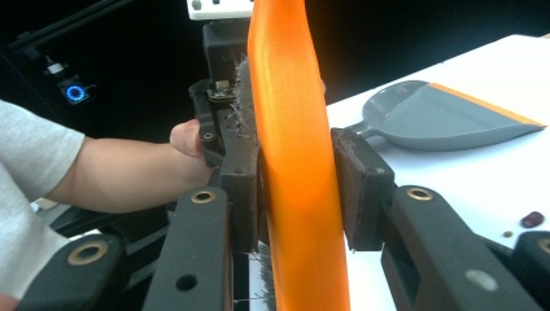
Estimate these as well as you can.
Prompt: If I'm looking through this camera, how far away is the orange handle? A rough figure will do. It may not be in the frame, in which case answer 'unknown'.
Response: 0.08 m

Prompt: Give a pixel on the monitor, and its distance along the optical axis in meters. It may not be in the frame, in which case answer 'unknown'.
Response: unknown

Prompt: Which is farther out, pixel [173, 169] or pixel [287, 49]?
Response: pixel [173, 169]

